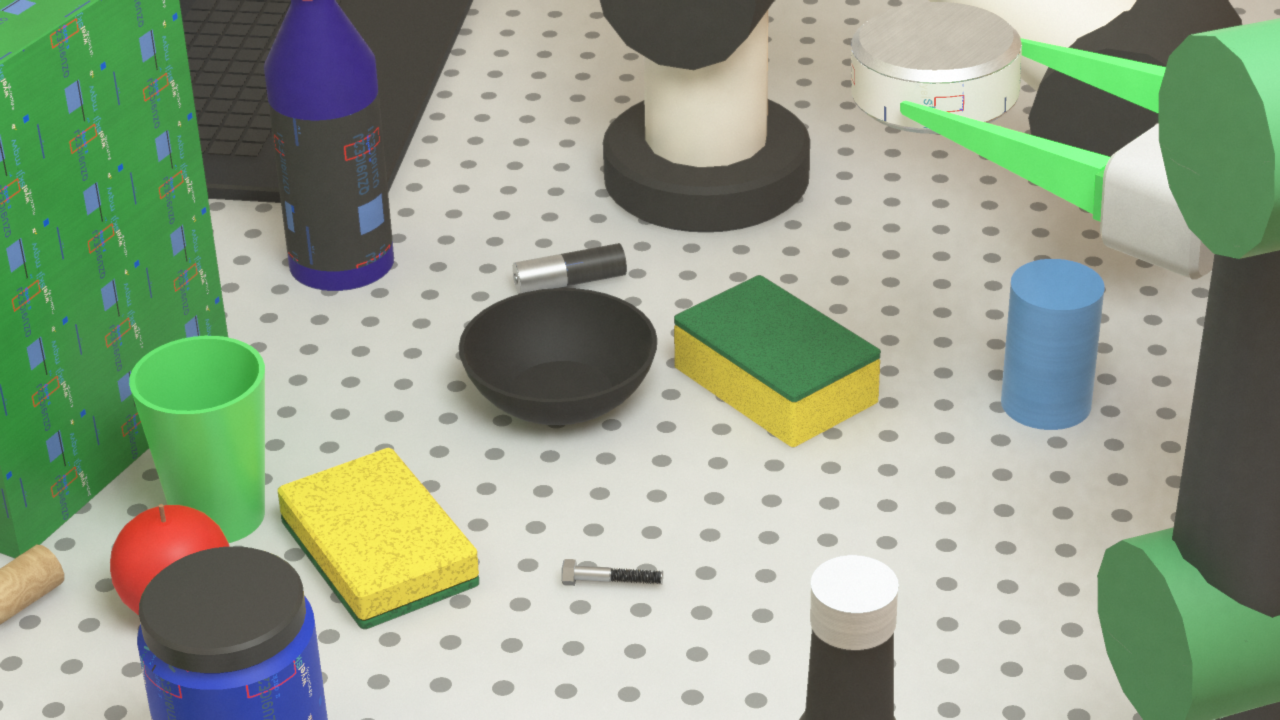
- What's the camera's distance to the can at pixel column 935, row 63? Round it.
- 1.2m
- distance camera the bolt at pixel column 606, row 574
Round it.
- 1.3m
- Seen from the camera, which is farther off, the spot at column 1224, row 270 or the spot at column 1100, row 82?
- The spot at column 1100, row 82
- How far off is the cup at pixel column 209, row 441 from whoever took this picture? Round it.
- 1.3m
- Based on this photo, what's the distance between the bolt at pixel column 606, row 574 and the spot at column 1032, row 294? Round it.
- 0.3m
